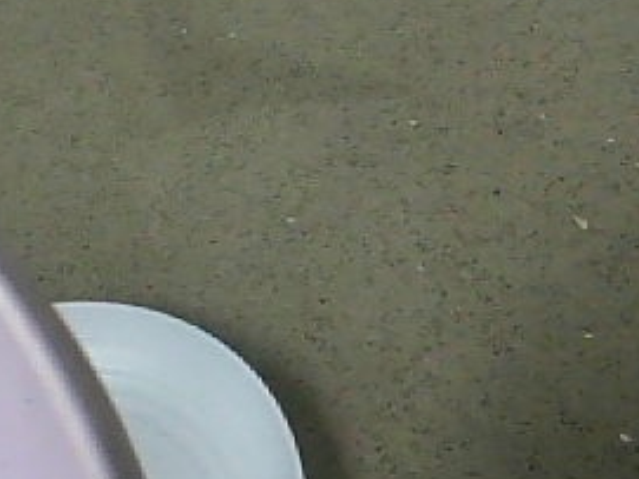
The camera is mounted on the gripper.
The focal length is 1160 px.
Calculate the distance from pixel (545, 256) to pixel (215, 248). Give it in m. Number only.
0.145

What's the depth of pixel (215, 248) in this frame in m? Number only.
0.537

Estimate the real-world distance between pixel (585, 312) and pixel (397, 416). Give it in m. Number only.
0.087

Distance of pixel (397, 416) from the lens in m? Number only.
0.461

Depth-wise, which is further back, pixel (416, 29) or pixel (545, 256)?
pixel (416, 29)

